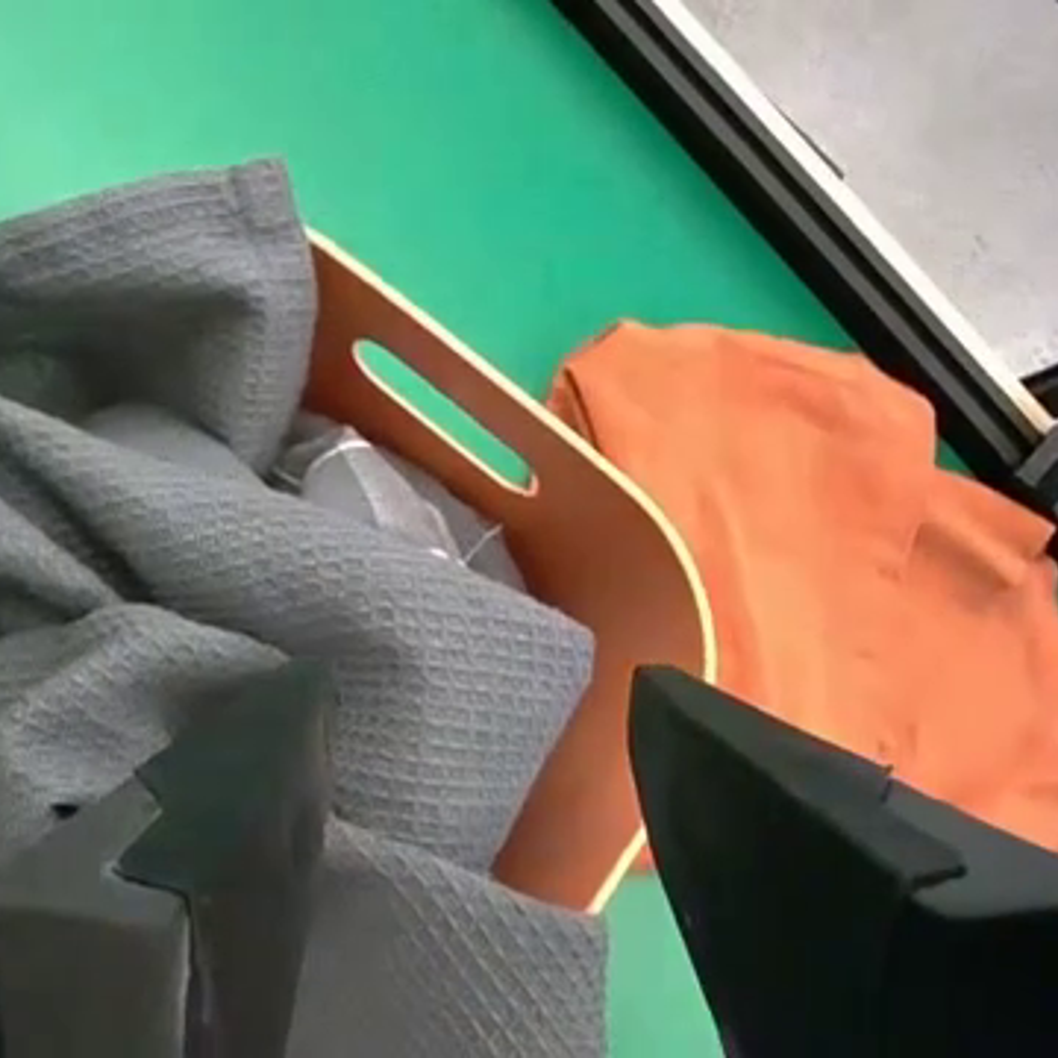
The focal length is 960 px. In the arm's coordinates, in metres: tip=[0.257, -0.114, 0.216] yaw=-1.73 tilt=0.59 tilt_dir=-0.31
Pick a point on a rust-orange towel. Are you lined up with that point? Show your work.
Rust-orange towel: at (853, 559)
Spot straight below the gripper: (419, 719)
Offset right in the picture ≈ 0.177 m
Offset up in the picture ≈ 0.063 m
Picture right, in the arm's axes = (cos(yaw), sin(yaw)) = (cos(-1.73), sin(-1.73)) = (-0.159, -0.987)
Picture up, in the arm's axes = (-sin(yaw), cos(yaw)) = (0.987, -0.159)
Move = offset right × picture right + offset up × picture up = 0.177 × (-0.159, -0.987) + 0.063 × (0.987, -0.159) = (0.034, -0.185) m
Goal = tip + move = (0.257, -0.114) + (0.034, -0.185) = (0.291, -0.299) m
Distance to move = √(0.034² + (-0.185)²) = 0.188 m
Lined up (within 0.02 m)? 0.188 ≥ 0.02, so no
